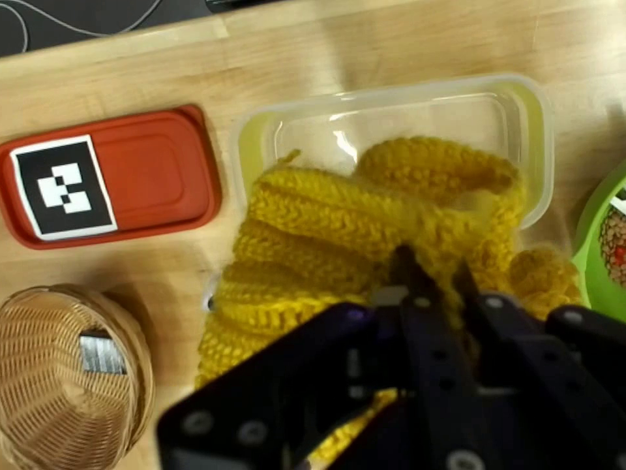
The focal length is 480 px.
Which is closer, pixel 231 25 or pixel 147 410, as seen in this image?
pixel 231 25

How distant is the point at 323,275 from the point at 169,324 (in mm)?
390

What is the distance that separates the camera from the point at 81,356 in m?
0.50

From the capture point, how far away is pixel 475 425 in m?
0.07

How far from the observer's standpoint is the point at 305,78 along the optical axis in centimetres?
41.7

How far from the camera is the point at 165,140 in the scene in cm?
45.7

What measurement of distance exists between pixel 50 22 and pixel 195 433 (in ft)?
5.67

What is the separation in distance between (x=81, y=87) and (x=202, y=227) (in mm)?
171

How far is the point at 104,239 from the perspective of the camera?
1.652 feet

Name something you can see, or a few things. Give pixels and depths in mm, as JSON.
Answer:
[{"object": "box", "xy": [399, 95], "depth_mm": 396}]

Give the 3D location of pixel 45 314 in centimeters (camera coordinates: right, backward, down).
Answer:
(-26.6, -49.9, 8.0)

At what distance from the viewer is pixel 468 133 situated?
394mm

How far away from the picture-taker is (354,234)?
0.567ft

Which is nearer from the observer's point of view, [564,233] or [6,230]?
[564,233]

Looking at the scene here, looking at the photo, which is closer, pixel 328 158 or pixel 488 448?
pixel 488 448

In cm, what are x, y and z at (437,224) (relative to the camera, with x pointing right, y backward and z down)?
(4.1, -15.3, -0.3)

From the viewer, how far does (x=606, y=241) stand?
0.37m

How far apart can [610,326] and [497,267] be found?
0.157 feet
